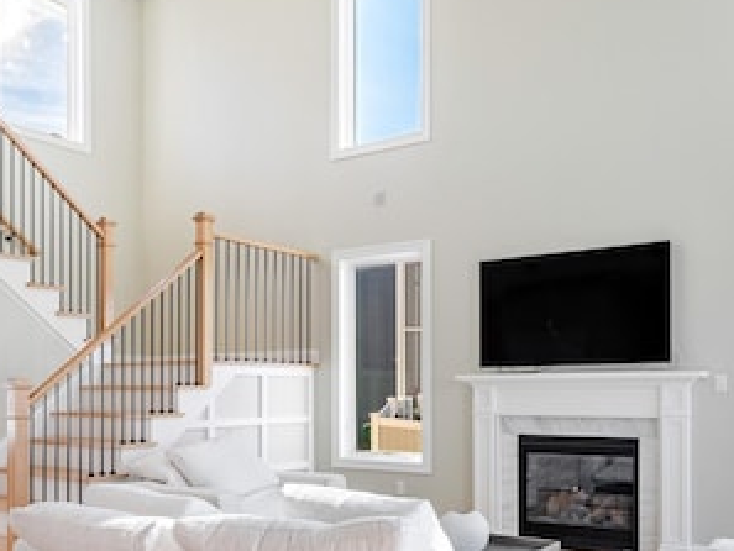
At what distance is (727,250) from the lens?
508 cm

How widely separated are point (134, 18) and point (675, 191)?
19.6 feet

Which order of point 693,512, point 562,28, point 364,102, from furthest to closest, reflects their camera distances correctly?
1. point 364,102
2. point 562,28
3. point 693,512

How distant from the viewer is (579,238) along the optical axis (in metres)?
5.69

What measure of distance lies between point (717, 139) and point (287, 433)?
152 inches

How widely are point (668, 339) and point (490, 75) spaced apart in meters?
2.42

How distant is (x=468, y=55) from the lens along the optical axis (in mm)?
6410

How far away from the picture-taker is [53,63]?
26.4ft

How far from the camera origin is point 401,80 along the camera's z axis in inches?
276

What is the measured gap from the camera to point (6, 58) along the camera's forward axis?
7.65 m

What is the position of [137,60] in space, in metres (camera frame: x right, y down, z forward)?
(-2.38, -2.19, 8.73)

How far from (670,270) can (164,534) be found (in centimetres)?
388

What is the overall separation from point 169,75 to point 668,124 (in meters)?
5.15

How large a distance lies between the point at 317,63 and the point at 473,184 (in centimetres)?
202

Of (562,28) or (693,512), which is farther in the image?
(562,28)

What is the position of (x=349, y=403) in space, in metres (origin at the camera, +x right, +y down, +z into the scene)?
(-0.15, 1.11, 6.79)

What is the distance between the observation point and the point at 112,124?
840 centimetres

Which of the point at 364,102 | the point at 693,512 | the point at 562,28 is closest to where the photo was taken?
the point at 693,512

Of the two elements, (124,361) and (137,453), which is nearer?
(137,453)

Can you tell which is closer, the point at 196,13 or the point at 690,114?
the point at 690,114

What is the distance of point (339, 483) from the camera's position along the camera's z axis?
529cm

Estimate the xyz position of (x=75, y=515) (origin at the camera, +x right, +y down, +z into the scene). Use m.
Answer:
(-1.04, 0.86, 2.82)

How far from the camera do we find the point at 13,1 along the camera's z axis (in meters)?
7.76
